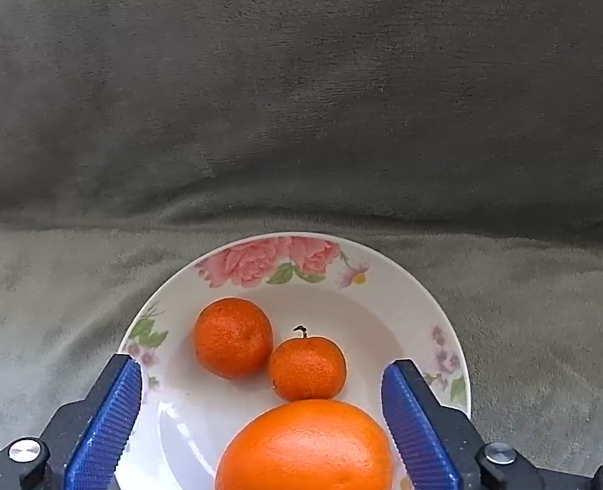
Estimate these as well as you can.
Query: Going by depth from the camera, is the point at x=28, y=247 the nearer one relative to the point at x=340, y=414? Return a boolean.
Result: false
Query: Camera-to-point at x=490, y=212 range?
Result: 9.5 inches or so.
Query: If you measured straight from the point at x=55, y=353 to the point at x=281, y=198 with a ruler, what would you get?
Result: The distance is about 7.2 inches.
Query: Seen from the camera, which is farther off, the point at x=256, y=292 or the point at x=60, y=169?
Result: The point at x=60, y=169 is deeper.
